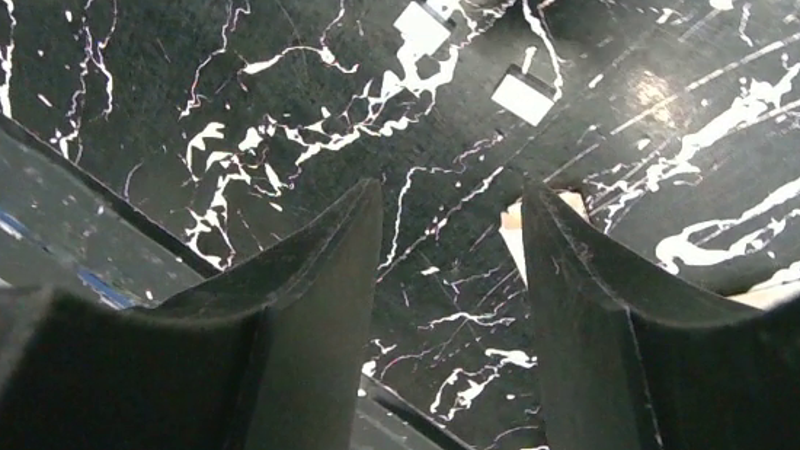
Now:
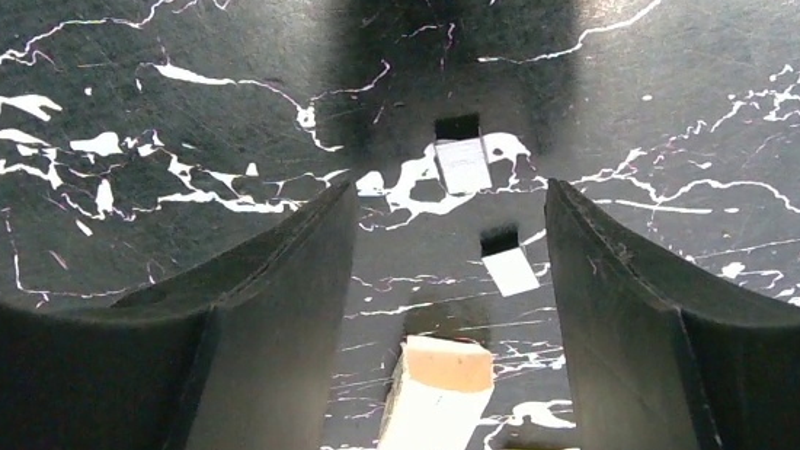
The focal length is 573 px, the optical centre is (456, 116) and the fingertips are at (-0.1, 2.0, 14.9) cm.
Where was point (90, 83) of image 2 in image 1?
[226, 100]
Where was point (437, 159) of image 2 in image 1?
[412, 37]
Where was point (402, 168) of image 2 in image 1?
[398, 58]
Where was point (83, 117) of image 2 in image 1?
[235, 124]
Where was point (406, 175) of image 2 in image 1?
[405, 62]
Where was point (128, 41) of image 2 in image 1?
[225, 62]
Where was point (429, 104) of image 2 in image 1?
out of view
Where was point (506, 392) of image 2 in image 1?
[635, 236]
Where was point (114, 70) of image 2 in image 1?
[230, 85]
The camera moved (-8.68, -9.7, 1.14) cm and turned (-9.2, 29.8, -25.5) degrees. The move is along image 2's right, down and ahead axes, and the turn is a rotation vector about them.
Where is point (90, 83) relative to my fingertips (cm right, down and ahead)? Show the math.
Same point in image 1: (226, 100)
Lens distortion: small
With the camera's turn undone = (226, 100) rotated by (9.2, -29.8, 25.5) degrees = (-198, -264)
Shift in y = -264 - 83 = -347 px
Pixels from centre = -264 - 116 = -380 px
Depth = (focal length · move down - pixels from centre · move ahead) / shift = (573 · (-9.7) - (-380) · 1.14) / (-347) = (-5558.1 - (-433.2)) / (-347) = -5124.9 / (-347) = 14.8 cm
Right of the camera ≈ -9.6 cm
Down from the camera ≈ -0.9 cm
From the fingertips = (right, down, depth) - fingertips = (-9.6, -0.9, 14.8) - (-0.1, 2.0, 14.9) = (-9.5, -2.9, -0.1) cm
Between the fingers? no
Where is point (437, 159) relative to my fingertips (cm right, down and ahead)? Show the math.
Same point in image 1: (412, 37)
Lens distortion: small
With the camera's turn undone = (412, 37) rotated by (9.2, -29.8, 25.5) degrees = (145, -173)
Shift in y = -173 - 159 = -332 px
Pixels from centre = -173 - 116 = -289 px
Depth = (focal length · move down - pixels from centre · move ahead) / shift = (573 · (-9.7) - (-289) · 1.14) / (-332) = (-5558.1 - (-329.46)) / (-332) = -5228.64 / (-332) = 15.7 cm
Right of the camera = (x - centre x) · depth / focal length = (437 - 456) · 15.7 / 573 = -0.5 cm
Down from the camera = (y - centre y) · depth / focal length = (159 - 116) · 15.7 / 573 = 1.2 cm
From the fingertips = (right, down, depth) - fingertips = (-0.5, 1.2, 15.7) - (-0.1, 2.0, 14.9) = (-0.4, -0.8, 0.8) cm
Between the fingers? maybe
